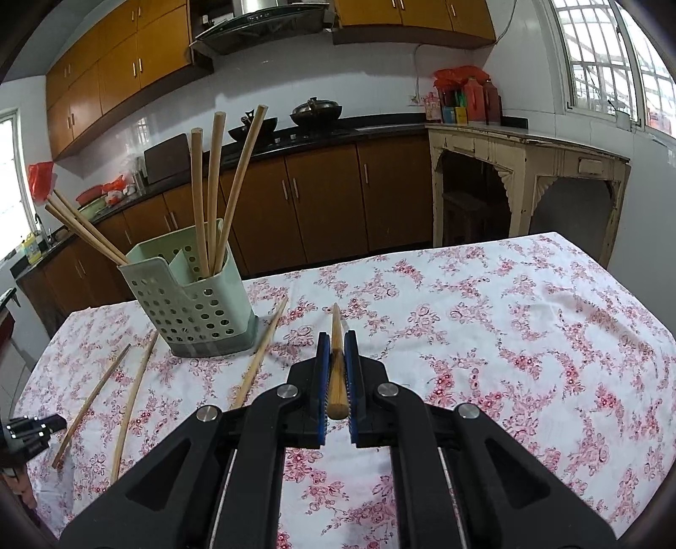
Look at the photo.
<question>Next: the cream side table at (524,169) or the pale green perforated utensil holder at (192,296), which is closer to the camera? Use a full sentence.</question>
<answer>Of the two, the cream side table at (524,169) and the pale green perforated utensil holder at (192,296), the one nearest the camera is the pale green perforated utensil holder.</answer>
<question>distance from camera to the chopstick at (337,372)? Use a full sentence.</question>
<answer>In this image, the depth of the chopstick at (337,372) is roughly 3.8 inches.</answer>
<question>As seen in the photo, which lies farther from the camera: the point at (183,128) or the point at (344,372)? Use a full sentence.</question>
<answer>Of the point at (183,128) and the point at (344,372), the more distant from the viewpoint is the point at (183,128).</answer>
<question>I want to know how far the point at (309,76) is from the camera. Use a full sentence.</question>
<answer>The distance from the camera to the point at (309,76) is 56.3 inches.</answer>
